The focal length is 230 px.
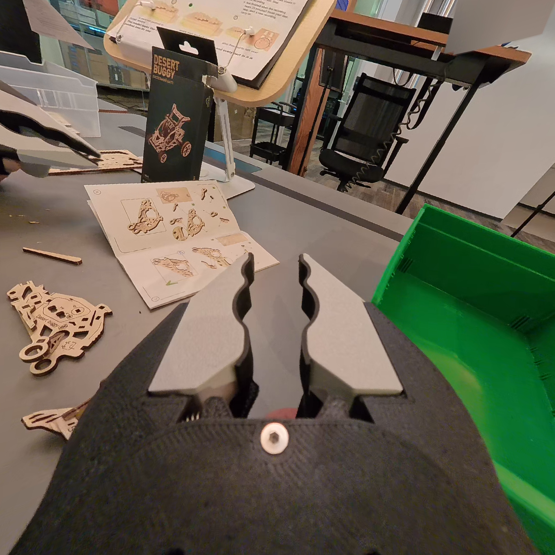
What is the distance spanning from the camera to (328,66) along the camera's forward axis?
2.036 metres

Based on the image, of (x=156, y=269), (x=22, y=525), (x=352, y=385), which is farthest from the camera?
(x=156, y=269)

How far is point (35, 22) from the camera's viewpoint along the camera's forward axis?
22.80 inches

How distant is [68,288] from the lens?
0.683 feet

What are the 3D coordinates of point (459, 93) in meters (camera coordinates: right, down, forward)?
(2.405, -2.436, 3.083)

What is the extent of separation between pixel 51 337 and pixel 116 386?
0.152 metres

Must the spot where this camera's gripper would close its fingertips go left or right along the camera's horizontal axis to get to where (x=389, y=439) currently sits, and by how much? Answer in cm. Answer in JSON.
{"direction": "right", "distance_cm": 2.3}

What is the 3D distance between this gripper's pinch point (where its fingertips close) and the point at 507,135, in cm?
468.5

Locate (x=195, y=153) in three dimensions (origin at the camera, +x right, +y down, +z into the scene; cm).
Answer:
(-11.8, -17.9, 33.5)

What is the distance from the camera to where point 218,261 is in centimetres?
28.2

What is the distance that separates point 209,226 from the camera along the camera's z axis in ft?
1.061

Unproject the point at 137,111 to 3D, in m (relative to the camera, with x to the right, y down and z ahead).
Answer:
(-2.148, -2.542, 3.571)

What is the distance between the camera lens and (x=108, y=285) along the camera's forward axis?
0.220 m

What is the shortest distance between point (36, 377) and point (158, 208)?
8.07 inches

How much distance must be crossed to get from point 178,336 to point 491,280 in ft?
1.306

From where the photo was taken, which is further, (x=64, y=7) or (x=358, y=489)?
(x=64, y=7)

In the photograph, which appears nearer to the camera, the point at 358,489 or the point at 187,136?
the point at 358,489

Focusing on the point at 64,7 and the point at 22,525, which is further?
the point at 64,7

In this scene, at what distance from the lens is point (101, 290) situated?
21.4 centimetres

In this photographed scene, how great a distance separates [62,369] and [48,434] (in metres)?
0.041

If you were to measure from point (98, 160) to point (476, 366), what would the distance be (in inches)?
25.03

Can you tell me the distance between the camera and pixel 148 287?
22.7 cm

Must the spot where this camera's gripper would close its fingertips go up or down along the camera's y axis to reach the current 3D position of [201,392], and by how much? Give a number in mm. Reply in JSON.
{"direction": "down", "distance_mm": 46}

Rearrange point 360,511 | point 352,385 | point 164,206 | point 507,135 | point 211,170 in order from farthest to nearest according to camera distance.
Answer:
point 507,135
point 211,170
point 164,206
point 352,385
point 360,511

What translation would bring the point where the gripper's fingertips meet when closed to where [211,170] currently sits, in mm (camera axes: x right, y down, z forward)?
(-150, -227, 371)

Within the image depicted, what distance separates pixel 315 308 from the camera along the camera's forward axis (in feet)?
0.311

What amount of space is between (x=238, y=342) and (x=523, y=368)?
350mm
